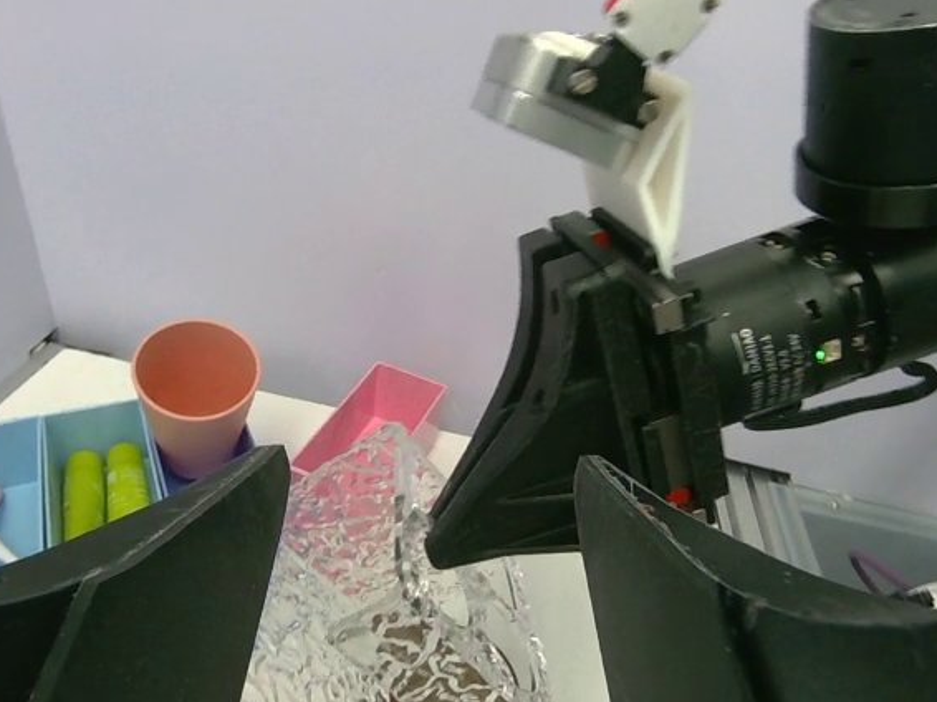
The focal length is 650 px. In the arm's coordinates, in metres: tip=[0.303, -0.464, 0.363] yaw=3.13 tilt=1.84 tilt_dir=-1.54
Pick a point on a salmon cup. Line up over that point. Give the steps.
Salmon cup: at (199, 384)
Where the gripper would land: (393, 685)
Gap right in the picture ≈ -0.178 m
Gap up in the picture ≈ 0.329 m
Picture right, in the arm's axes = (cos(yaw), sin(yaw)) = (cos(3.13), sin(3.13)) = (-1.000, 0.012)
Picture up, in the arm's axes = (-sin(yaw), cos(yaw)) = (-0.012, -1.000)
Move = gap right × picture right + gap up × picture up = -0.178 × (-1.000, 0.012) + 0.329 × (-0.012, -1.000) = (0.174, -0.331) m
New position = tip + move = (0.303, -0.464) + (0.174, -0.331) = (0.477, -0.795) m
Length of the move = √(0.174² + (-0.331)²) = 0.374 m
Lined up before moving (within 0.02 m)? 0.374 ≥ 0.02, so no
